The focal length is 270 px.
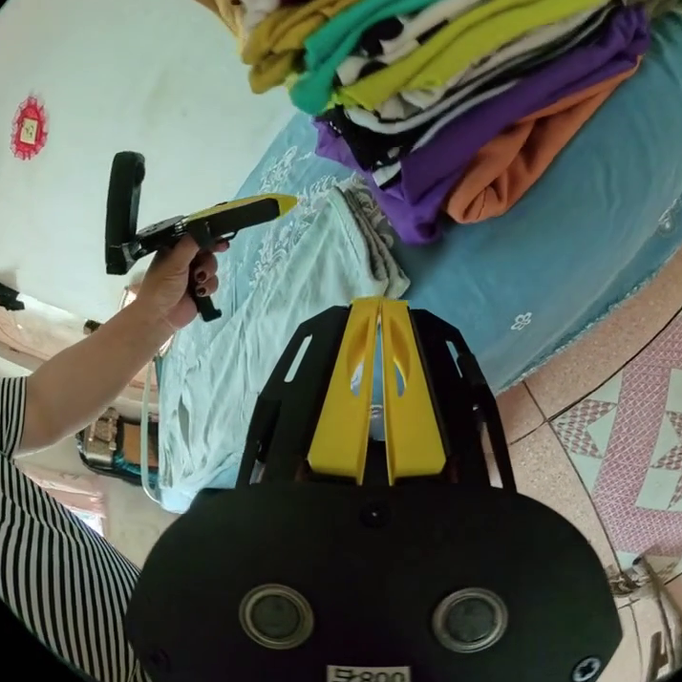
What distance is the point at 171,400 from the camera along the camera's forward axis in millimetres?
1207

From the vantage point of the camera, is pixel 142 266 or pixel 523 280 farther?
pixel 142 266

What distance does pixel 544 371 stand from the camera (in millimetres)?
633

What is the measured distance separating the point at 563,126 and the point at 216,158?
122.9 cm

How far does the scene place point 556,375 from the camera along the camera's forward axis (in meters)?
0.605

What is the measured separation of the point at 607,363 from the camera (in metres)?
0.495

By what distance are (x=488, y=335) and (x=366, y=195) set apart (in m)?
0.264

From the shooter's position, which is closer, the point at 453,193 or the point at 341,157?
the point at 453,193

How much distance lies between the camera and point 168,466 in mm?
927

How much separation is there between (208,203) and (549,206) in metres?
1.316

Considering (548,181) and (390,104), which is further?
(548,181)

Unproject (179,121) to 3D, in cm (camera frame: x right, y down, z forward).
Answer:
(-69.8, -83.9, 75.5)

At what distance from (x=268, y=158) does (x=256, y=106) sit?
24.3 cm

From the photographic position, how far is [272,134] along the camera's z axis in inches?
35.47

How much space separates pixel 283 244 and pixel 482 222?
0.420 meters

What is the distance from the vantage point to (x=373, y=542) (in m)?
0.044

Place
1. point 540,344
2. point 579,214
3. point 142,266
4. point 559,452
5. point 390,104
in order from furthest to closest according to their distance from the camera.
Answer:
1. point 142,266
2. point 559,452
3. point 540,344
4. point 579,214
5. point 390,104

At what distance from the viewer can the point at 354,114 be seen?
14.2 centimetres

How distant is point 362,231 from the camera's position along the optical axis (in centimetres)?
32.4

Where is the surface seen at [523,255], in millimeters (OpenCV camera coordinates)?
(168, -76, 203)

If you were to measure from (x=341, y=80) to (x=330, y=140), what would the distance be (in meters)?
0.341

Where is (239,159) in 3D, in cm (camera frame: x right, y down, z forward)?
(-46.5, -75.1, 95.6)

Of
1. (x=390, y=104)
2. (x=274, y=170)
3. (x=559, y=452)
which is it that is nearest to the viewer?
(x=390, y=104)
